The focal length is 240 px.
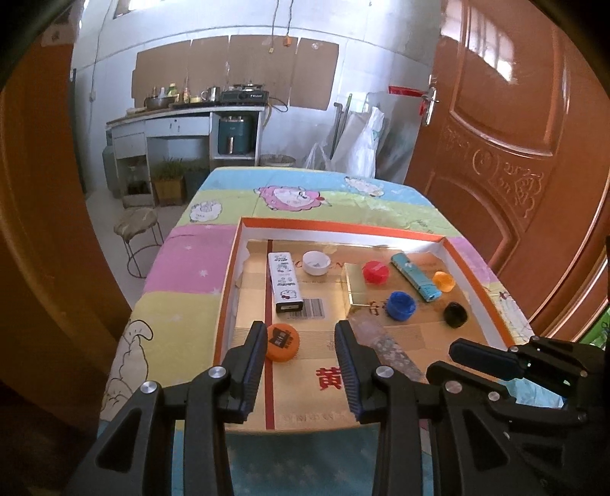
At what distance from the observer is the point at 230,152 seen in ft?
4.797

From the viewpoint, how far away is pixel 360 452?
125mm

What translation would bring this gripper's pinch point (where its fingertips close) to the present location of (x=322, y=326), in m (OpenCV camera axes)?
(0.017, 0.018, 0.070)

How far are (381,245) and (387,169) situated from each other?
1398 millimetres

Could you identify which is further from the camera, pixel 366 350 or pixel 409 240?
pixel 409 240

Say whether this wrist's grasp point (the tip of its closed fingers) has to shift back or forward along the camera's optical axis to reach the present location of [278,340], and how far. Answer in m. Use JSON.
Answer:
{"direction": "forward", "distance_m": 0.041}

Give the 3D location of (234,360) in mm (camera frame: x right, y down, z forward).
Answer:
(-28, 38, 87)

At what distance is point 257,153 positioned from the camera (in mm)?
1428

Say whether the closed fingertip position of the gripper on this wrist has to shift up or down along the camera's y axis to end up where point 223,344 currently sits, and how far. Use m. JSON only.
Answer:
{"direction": "down", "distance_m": 0.023}

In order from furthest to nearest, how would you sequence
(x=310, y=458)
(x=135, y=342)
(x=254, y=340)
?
(x=135, y=342) → (x=310, y=458) → (x=254, y=340)

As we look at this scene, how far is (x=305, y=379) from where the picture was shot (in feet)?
0.543

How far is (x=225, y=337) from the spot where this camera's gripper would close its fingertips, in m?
0.075

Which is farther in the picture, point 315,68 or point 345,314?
point 315,68

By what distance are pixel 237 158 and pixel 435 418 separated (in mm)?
1689

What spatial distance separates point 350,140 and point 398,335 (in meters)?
1.417

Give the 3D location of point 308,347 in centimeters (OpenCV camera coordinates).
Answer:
(0.4, 6.7, 18.5)

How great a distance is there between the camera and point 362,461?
0.120 m

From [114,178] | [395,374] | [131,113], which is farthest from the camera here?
[114,178]

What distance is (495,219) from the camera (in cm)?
51.8

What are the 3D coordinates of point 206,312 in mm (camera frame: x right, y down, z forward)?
(-88, 42, 199)

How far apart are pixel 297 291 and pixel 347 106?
200.5 centimetres

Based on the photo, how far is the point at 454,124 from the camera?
24.39 inches

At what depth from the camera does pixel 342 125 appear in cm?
170.5

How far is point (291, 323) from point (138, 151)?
5.907 ft

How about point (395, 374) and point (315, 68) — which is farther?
point (315, 68)

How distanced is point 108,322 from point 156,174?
5.927 ft

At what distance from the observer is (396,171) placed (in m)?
1.392
